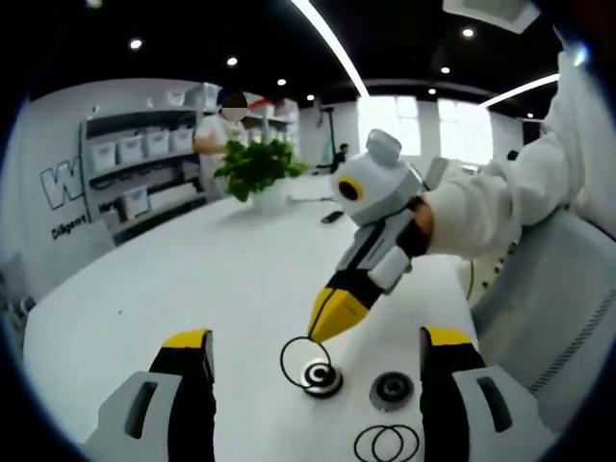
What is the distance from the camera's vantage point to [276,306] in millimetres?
296

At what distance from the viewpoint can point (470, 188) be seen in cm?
17.6

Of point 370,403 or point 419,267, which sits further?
point 419,267

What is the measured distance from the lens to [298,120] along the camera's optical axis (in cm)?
471.3

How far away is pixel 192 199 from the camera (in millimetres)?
2138

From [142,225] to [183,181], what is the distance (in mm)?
864

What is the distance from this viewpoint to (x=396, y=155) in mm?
163

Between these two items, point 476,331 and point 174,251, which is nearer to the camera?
point 476,331

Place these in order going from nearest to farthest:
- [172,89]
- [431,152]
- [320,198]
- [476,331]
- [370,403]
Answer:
1. [370,403]
2. [476,331]
3. [320,198]
4. [172,89]
5. [431,152]

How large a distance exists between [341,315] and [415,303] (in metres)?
0.18

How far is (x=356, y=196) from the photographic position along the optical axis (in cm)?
18.8

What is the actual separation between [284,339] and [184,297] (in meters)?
0.22

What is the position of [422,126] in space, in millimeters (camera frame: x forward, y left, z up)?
(4065, -2732, 2762)

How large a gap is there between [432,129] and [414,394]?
5.59 m

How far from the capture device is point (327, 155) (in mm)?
2034

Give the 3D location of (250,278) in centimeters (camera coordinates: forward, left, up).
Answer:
(37.2, 11.9, -8.0)

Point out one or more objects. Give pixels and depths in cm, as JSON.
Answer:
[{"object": "metal wheel", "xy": [320, 378], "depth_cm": 16.2}]

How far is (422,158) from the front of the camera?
4.36 metres
